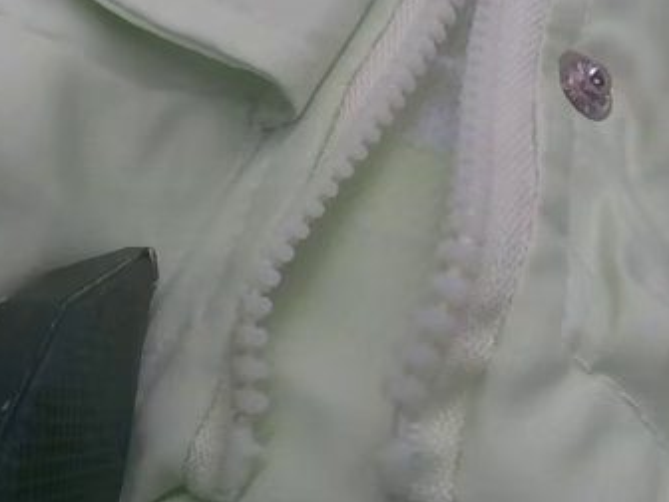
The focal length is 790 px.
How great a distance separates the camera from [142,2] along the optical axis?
0.311ft

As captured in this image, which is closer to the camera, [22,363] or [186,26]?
[22,363]

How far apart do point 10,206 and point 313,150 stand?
0.112 ft

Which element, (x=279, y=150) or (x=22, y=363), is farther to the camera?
(x=279, y=150)

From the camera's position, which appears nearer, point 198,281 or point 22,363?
point 22,363

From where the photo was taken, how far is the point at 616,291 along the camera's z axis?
3.45 inches

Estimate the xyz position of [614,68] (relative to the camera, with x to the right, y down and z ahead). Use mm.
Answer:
(37, -25, 104)

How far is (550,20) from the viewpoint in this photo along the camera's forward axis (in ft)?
0.33

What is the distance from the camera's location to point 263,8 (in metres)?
0.10

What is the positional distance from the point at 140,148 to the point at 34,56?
16 millimetres

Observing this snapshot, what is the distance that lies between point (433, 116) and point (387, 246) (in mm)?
18

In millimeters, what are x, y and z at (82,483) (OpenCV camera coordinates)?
(-24, 22, 75)

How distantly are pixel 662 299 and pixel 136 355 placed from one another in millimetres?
60

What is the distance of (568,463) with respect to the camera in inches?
2.90

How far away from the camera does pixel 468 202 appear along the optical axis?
0.09 metres

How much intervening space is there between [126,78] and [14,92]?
15 millimetres

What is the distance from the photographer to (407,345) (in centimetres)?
8.1

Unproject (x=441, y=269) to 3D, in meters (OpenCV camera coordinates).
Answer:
(0.011, 0.002, 0.084)

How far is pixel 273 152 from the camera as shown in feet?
0.32

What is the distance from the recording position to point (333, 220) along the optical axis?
93 millimetres

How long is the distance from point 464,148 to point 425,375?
0.03 meters
